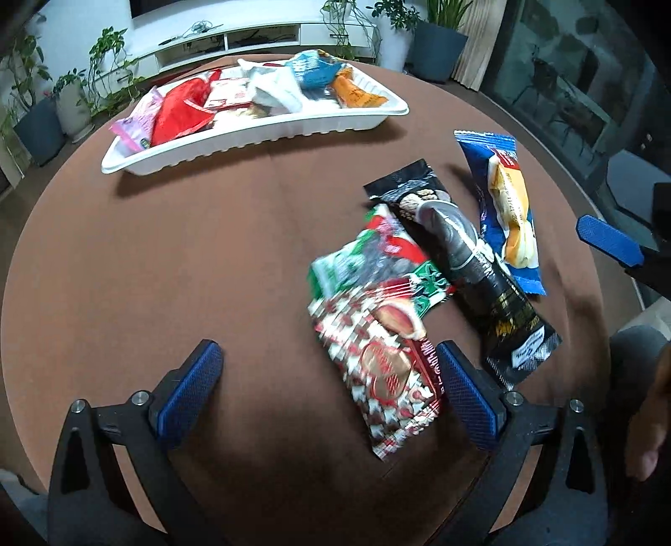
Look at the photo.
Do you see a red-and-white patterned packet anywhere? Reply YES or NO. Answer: YES
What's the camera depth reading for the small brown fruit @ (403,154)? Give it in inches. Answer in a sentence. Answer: I can't tell, because I don't see any small brown fruit.
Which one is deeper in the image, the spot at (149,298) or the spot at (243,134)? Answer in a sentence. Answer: Of the spot at (243,134) and the spot at (149,298), the one with the larger depth is the spot at (243,134).
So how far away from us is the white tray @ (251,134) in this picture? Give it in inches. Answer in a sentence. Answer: The estimated depth of the white tray @ (251,134) from the camera is 6.7 in.
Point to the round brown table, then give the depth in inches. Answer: (167,261), 5.2 in
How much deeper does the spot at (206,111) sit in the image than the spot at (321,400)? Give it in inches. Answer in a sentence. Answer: Relative to the spot at (321,400), the spot at (206,111) is further back by 2.2 in.
